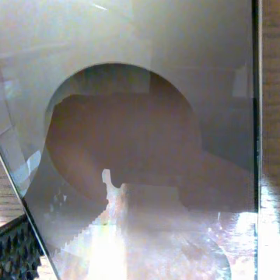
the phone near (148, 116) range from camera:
7.1 centimetres.
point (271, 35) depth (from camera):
6.4 centimetres.
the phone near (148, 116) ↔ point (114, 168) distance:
2.0 centimetres.
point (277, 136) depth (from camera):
7.4 centimetres.
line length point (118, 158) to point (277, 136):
5.0 centimetres.
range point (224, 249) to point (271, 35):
7.0 centimetres.
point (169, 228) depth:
8.4 centimetres.
